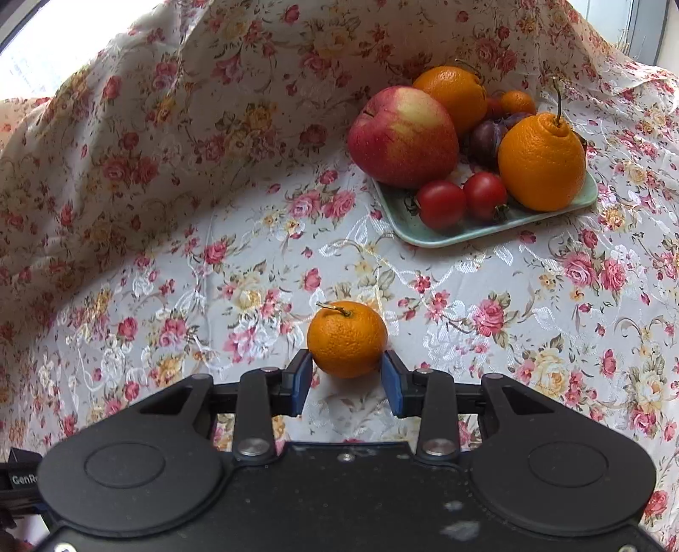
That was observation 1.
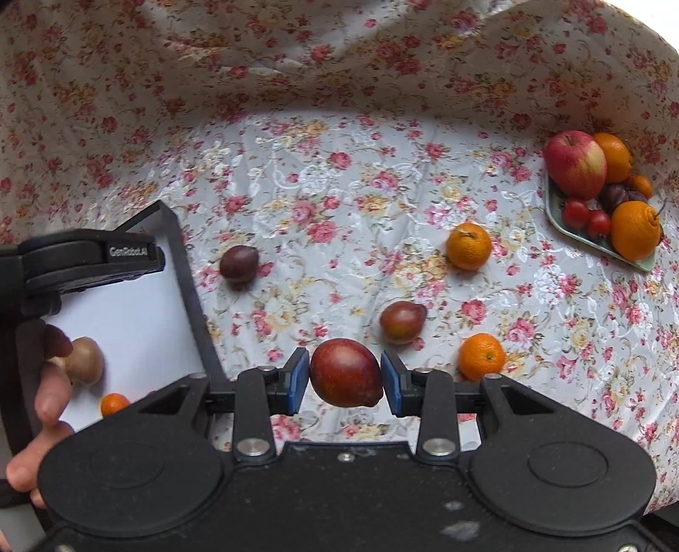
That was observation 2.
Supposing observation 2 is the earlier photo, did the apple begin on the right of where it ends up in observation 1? yes
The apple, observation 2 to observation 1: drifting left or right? left
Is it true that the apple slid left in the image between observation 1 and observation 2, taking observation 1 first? no
